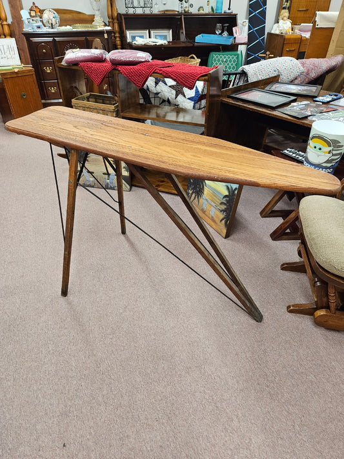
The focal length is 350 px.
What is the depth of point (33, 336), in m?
1.657
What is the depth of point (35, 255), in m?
2.062
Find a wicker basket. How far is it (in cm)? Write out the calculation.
Pixel: (96, 104)
Opposite edges: (71, 100), (117, 107)
Size in the image = sqrt((117 - 71)**2 + (107 - 100)**2) = 47 px
Real size ~ 32.5 cm
Depth = focal length * real size / size in the image = 350 * 32.5 / 47 = 242.0 cm
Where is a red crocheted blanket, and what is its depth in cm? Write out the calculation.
Pixel: (146, 71)
Opposite edges: (79, 64), (214, 67)
Size in the image = sqrt((214 - 79)**2 + (67 - 64)**2) = 135 px
Real size ~ 84.9 cm
Depth = focal length * real size / size in the image = 350 * 84.9 / 135 = 220.1 cm
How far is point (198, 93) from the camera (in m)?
2.616
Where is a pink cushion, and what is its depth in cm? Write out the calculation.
Pixel: (84, 56)
Opposite edges: (63, 58), (108, 53)
Size in the image = sqrt((108 - 63)**2 + (58 - 53)**2) = 45 px
Real size ~ 30.1 cm
Depth = focal length * real size / size in the image = 350 * 30.1 / 45 = 234.1 cm
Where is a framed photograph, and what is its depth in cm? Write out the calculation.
Pixel: (263, 97)
Opposite edges: (227, 95), (295, 100)
Size in the image = sqrt((295 - 227)**2 + (100 - 95)**2) = 68 px
Real size ~ 44.5 cm
Depth = focal length * real size / size in the image = 350 * 44.5 / 68 = 229.0 cm
